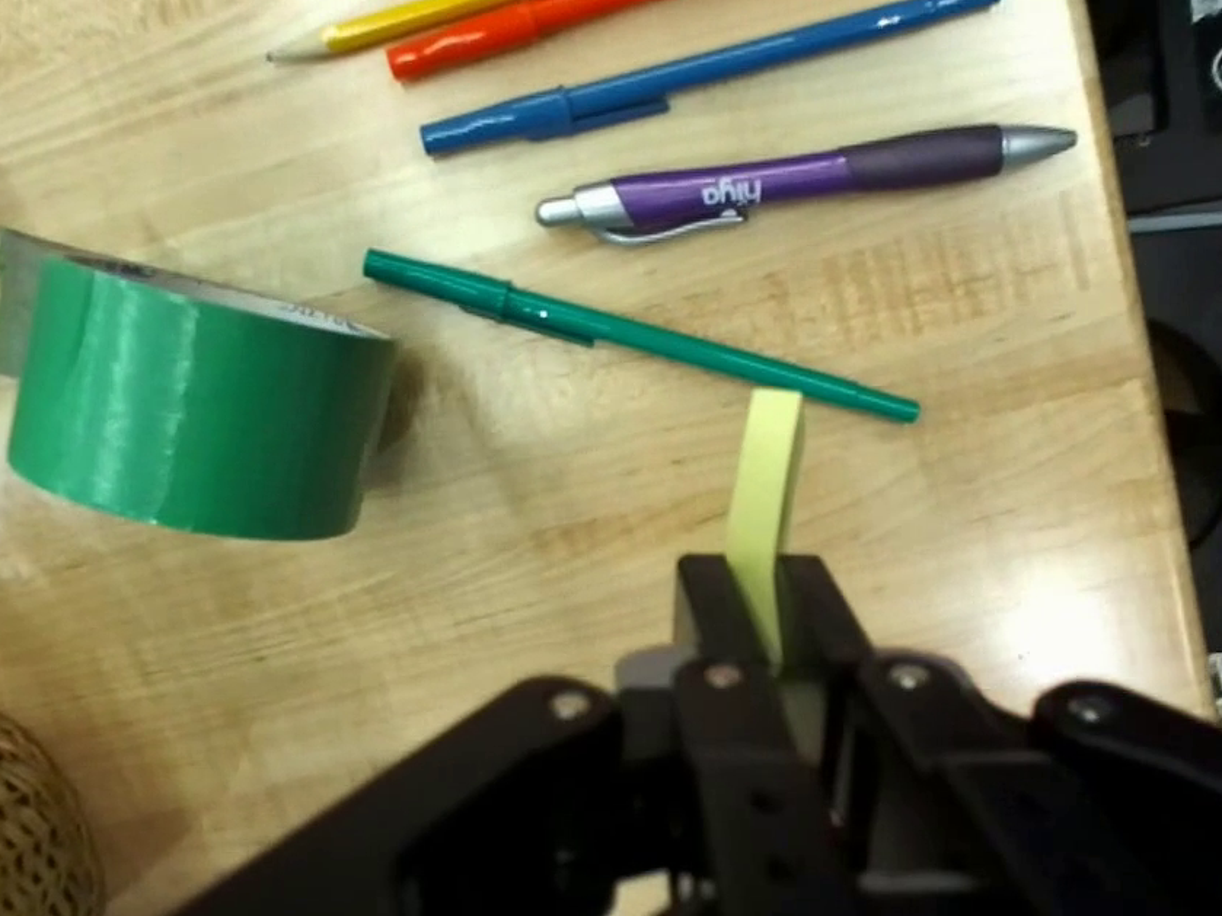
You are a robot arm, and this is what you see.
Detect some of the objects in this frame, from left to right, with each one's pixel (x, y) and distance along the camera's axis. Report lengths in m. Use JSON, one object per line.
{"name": "green tape roll", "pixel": [146, 395], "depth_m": 0.217}
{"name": "purple pen", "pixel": [653, 207], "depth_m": 0.276}

